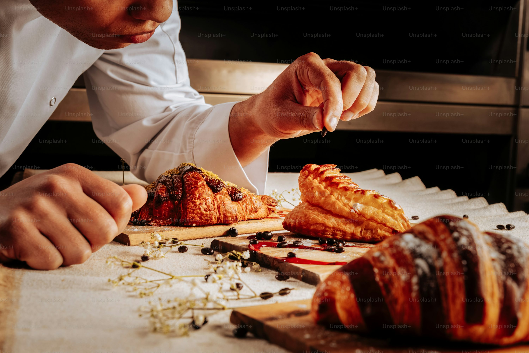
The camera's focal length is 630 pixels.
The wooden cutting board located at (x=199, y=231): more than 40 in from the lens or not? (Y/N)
N.
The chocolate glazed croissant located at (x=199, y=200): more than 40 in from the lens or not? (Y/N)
N.
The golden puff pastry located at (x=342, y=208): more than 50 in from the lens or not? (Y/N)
N.
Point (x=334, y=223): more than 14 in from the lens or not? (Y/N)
Y.
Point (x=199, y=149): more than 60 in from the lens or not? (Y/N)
N.
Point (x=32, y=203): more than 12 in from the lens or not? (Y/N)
Y.
